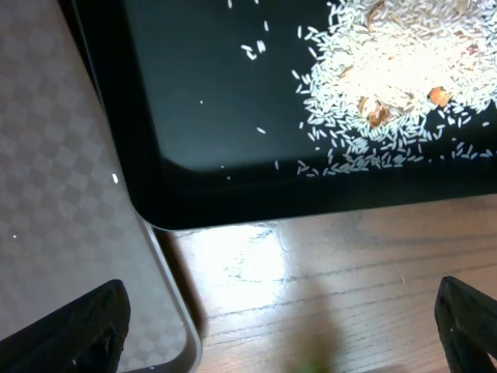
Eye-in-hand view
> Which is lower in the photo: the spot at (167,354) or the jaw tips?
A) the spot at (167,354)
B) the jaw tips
A)
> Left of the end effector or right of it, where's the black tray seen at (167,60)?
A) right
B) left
B)
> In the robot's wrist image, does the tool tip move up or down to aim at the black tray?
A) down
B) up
B)
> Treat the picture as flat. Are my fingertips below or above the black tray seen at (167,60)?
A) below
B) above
A)
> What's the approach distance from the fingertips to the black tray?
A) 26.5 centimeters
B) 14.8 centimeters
B)
